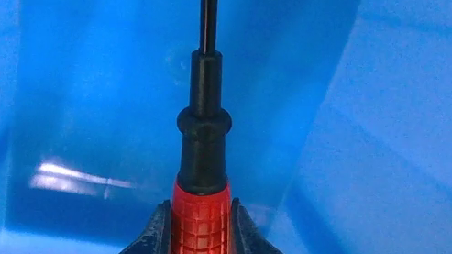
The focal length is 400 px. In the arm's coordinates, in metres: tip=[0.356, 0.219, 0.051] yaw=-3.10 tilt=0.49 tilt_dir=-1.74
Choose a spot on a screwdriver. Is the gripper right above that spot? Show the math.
Screwdriver: pixel (200, 193)
Spot straight below the gripper: (203, 212)
Offset right in the picture ≈ -0.003 m
Offset up in the picture ≈ 0.019 m
Picture right, in the arm's axes = (cos(yaw), sin(yaw)) = (cos(-3.10), sin(-3.10)) = (-0.999, -0.042)
Picture up, in the arm's axes = (-sin(yaw), cos(yaw)) = (0.042, -0.999)
Move = offset right × picture right + offset up × picture up = -0.003 × (-0.999, -0.042) + 0.019 × (0.042, -0.999) = (0.004, -0.019) m
New position = tip + move = (0.356, 0.219) + (0.004, -0.019) = (0.360, 0.200) m
Distance to move = √(0.004² + (-0.019)²) = 0.019 m
Lined up (within 0.02 m)? 0.019 < 0.02, so yes
